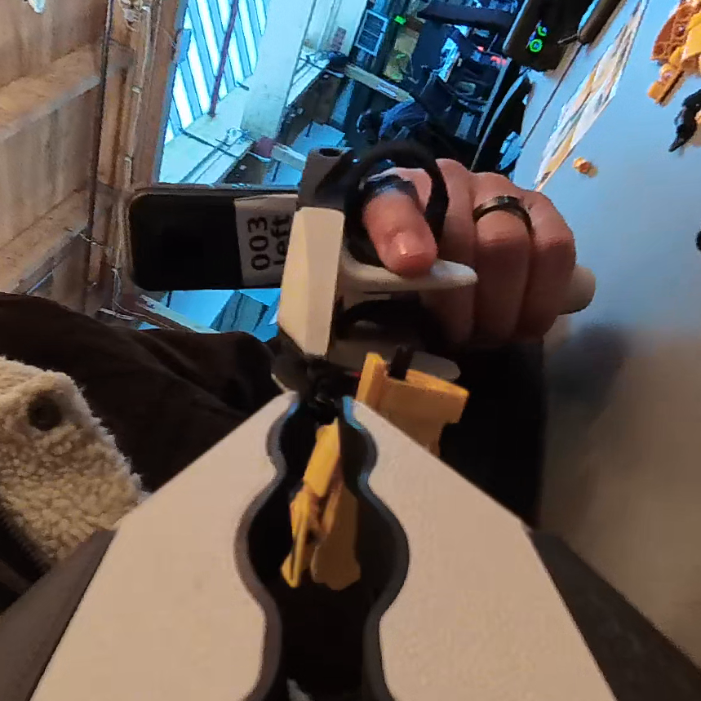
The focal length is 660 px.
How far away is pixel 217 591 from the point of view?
0.261 ft

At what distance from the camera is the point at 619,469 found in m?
0.222

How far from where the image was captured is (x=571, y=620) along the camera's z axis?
0.076 meters

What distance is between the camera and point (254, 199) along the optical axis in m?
0.307

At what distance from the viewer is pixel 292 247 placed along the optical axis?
206 millimetres

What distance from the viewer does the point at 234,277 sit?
0.315 metres

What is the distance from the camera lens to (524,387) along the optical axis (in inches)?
13.16

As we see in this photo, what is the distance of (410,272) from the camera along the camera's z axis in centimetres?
20.3

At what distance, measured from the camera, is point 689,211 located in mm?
281
